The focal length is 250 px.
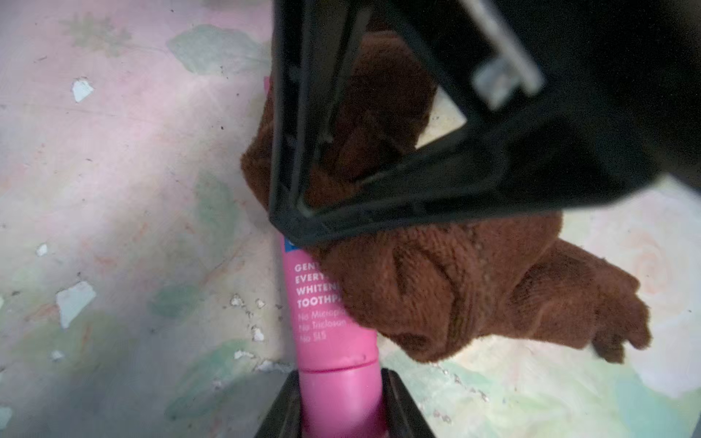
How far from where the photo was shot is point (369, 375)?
8.0 centimetres

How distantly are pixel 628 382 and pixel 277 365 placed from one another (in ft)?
0.50

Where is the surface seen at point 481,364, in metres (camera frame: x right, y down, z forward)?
(0.058, 0.052, 0.104)

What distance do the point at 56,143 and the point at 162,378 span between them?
0.354 ft

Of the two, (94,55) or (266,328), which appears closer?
(266,328)

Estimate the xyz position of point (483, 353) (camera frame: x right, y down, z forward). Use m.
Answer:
(0.060, 0.048, 0.105)

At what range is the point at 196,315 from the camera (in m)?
0.10

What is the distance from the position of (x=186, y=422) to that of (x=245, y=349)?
0.03 metres

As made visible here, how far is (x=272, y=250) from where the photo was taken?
10.6 centimetres

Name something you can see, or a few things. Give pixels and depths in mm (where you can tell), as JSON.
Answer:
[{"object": "bunched brown terry cloth", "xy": [455, 295]}, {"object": "worn floral-printed table", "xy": [133, 151], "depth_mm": 110}, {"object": "pink plastic toothpaste tube", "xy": [329, 342], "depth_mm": 79}]

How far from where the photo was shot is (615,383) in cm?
10.8

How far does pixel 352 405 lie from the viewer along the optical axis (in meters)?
0.08

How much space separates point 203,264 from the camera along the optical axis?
103 millimetres

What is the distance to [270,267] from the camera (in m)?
0.10

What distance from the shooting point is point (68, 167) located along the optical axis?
10.7 cm

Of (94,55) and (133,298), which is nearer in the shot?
(133,298)
